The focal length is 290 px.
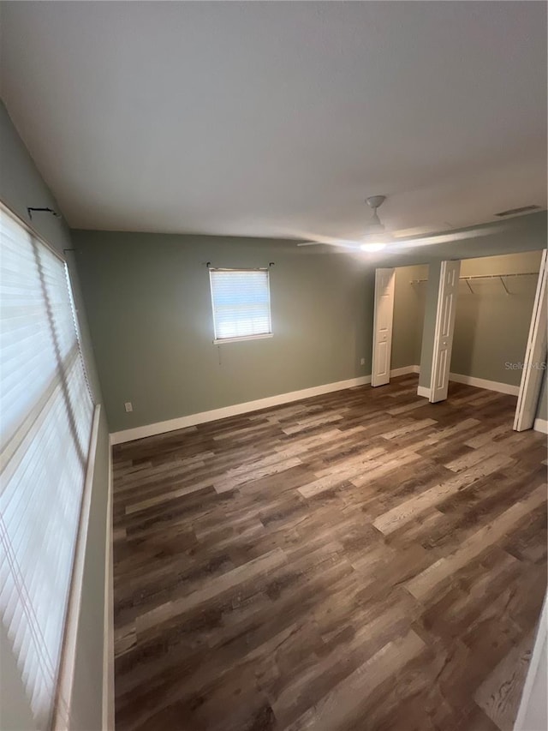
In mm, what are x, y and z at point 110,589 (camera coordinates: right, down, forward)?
(-959, 1307, 1697)

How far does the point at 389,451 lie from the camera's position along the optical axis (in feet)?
10.0

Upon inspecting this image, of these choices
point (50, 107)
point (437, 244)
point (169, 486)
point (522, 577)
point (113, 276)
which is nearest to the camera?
point (50, 107)

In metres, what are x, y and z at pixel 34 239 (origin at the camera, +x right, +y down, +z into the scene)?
(-1.17, -0.61, 1.42)

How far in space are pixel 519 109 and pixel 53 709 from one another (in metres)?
2.54

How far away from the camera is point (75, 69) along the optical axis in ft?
3.06

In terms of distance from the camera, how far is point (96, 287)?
3.15m

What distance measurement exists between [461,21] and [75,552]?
2.22 meters

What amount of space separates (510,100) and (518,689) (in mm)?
2442

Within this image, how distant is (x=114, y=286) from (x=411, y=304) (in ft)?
15.9

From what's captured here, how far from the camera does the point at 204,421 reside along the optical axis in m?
3.95

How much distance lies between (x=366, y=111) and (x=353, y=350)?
157 inches

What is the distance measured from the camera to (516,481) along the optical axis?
2.50 meters

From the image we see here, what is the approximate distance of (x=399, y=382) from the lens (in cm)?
519

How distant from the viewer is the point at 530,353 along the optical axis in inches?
124

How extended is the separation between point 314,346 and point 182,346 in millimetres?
2032

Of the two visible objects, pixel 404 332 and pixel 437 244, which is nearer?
pixel 437 244

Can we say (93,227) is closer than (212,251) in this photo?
Yes

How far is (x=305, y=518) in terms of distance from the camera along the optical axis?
2213 millimetres

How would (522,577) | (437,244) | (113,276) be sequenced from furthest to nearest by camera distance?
(437,244) → (113,276) → (522,577)

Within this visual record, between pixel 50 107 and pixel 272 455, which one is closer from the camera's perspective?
pixel 50 107

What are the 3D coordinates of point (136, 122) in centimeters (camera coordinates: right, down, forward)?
(-58, -102, 122)

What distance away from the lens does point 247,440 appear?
345 centimetres
